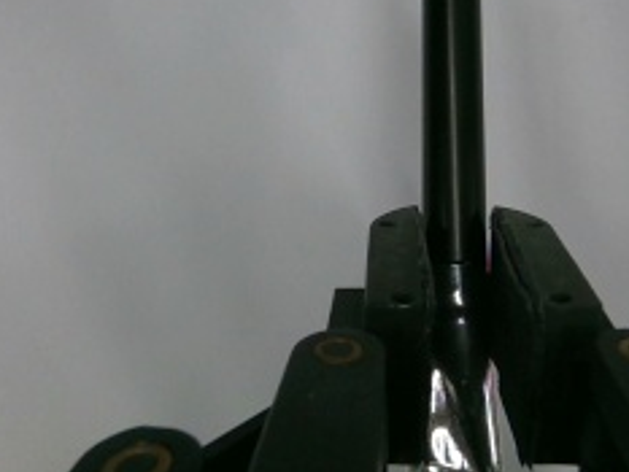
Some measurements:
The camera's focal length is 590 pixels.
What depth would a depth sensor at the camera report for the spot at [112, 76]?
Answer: It's about 164 mm away.
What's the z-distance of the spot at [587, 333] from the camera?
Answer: Depth: 69 mm.
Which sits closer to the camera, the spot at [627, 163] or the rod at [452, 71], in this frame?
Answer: The rod at [452, 71], by the look of it.
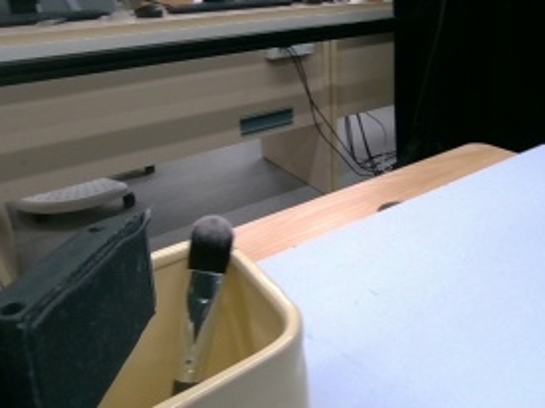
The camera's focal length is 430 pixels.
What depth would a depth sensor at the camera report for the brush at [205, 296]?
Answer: It's about 181 mm away.
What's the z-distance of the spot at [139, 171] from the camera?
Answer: Depth: 2226 mm.
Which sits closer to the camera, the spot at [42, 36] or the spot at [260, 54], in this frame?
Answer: The spot at [42, 36], by the look of it.
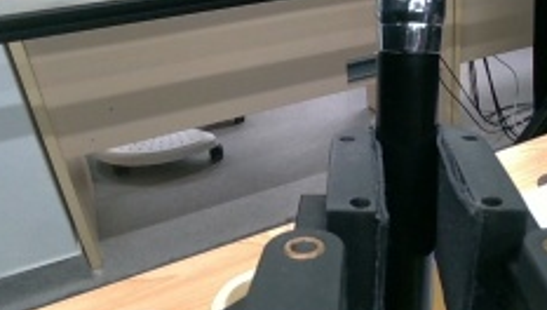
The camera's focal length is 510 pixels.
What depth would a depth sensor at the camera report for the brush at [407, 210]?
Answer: It's about 96 mm away.
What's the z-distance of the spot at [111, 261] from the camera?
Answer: Depth: 1510 mm.
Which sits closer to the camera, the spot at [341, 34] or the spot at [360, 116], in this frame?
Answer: The spot at [341, 34], by the look of it.
